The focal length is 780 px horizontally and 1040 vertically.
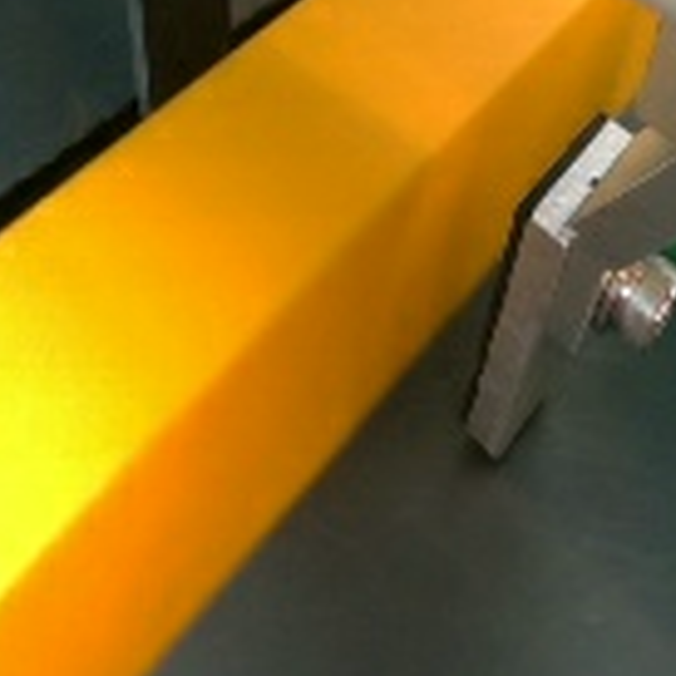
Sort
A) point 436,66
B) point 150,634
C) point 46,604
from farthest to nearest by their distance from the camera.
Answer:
point 436,66 > point 150,634 > point 46,604

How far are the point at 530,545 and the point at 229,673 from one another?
0.050m

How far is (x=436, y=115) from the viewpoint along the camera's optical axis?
12.2 cm

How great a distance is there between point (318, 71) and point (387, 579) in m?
0.062

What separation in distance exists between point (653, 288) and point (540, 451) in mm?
34

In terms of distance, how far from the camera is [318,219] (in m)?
0.109

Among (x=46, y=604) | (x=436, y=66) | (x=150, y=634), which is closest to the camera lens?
(x=46, y=604)

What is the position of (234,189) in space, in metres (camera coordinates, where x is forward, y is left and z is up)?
(0.112, 0.015, 0.016)

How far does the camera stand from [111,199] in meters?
0.110

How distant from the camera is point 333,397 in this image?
124mm

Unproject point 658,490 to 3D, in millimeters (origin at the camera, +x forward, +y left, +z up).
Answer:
(132, -53, -19)

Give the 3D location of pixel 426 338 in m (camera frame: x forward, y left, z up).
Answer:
(0.146, -0.016, 0.000)

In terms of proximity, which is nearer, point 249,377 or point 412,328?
point 249,377

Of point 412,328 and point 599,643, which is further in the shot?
point 412,328

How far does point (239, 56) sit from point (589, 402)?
2.99 inches

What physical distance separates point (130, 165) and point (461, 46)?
0.186 feet

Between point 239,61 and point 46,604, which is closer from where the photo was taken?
point 46,604

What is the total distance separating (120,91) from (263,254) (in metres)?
0.079

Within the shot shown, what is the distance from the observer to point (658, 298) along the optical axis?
0.360 ft

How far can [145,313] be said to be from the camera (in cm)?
9.9

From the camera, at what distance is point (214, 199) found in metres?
0.111

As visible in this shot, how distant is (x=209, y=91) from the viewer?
0.123 meters

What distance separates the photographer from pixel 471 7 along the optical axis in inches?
5.42
